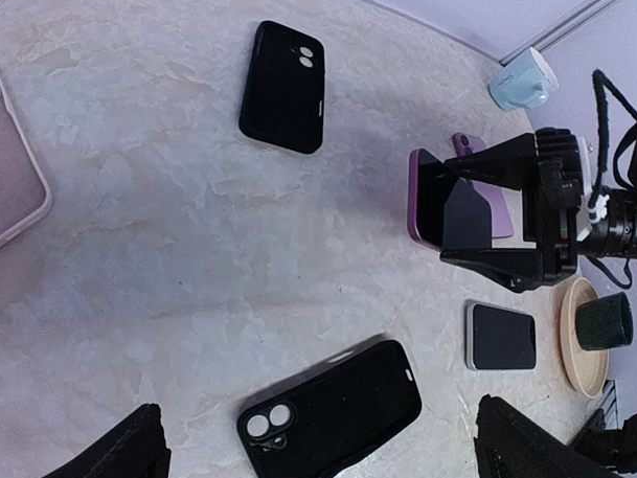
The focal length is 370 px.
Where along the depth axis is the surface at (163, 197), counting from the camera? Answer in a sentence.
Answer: I'd estimate 9.7 in.
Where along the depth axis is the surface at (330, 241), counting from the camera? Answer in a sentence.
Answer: I'd estimate 12.0 in.
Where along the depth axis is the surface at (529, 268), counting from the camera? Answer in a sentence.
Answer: I'd estimate 8.7 in.
